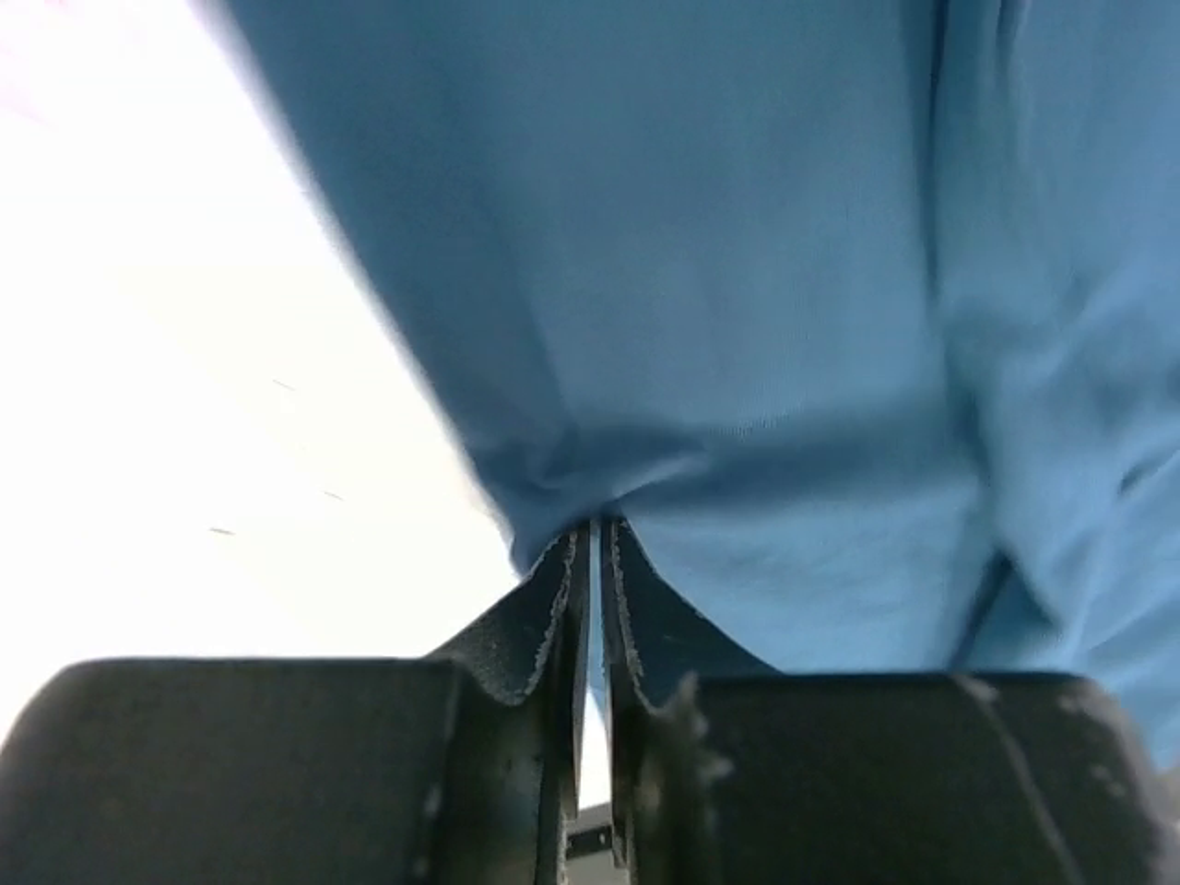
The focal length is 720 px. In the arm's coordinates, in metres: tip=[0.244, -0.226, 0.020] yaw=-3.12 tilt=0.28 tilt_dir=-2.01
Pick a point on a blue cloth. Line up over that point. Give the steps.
Blue cloth: at (801, 286)
Spot straight below the gripper: (588, 511)
Gap right in the picture ≈ 0.040 m
Gap up in the picture ≈ 0.048 m
Picture right, in the arm's axes = (cos(yaw), sin(yaw)) = (cos(-3.12), sin(-3.12)) = (-1.000, -0.022)
Picture up, in the arm's axes = (-sin(yaw), cos(yaw)) = (0.022, -1.000)
Move = gap right × picture right + gap up × picture up = 0.040 × (-1.000, -0.022) + 0.048 × (0.022, -1.000) = (-0.039, -0.049) m
Target = tip + move = (0.244, -0.226) + (-0.039, -0.049) = (0.205, -0.275) m
Length of the move = √((-0.039)² + (-0.049)²) = 0.063 m
Lined up before the move (within 0.02 m)? 0.063 ≥ 0.02, so no
